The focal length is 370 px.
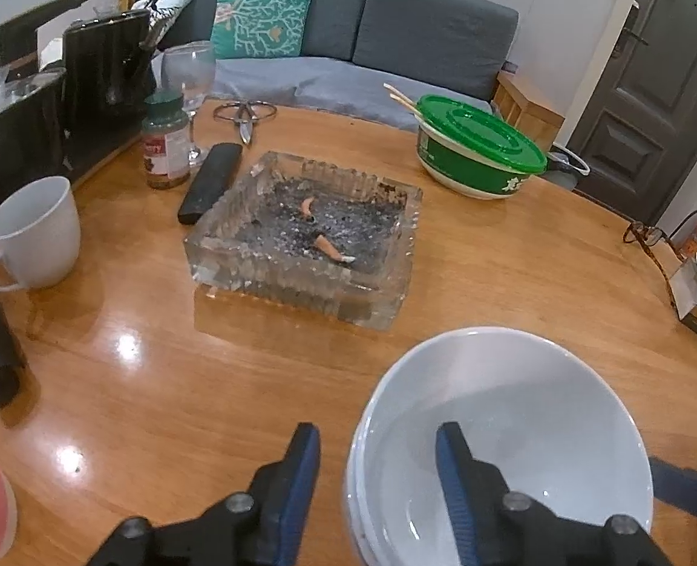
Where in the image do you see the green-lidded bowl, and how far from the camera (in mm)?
[510, 186], 396 mm

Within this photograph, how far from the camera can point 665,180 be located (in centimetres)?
156.7

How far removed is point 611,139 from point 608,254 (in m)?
1.759

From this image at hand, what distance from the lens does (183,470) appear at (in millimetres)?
163

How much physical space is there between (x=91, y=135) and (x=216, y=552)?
0.496 metres

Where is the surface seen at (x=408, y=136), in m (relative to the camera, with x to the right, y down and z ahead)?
(0.088, -0.228, 0.536)

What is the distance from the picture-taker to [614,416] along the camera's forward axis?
0.381 ft

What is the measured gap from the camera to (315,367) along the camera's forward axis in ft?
0.733

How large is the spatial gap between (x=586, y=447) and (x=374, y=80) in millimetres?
1359

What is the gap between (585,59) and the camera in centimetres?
119.8

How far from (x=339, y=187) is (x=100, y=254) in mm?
219

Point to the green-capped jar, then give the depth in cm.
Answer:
(165, 138), 30.3 cm

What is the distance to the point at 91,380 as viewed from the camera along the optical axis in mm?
188

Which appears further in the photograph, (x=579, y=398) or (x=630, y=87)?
(x=630, y=87)

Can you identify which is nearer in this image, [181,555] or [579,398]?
[181,555]

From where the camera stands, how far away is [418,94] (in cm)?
119.5

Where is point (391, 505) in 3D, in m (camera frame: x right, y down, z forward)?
(0.014, 0.075, 0.108)

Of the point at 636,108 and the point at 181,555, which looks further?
the point at 636,108

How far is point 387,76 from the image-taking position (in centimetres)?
130.2
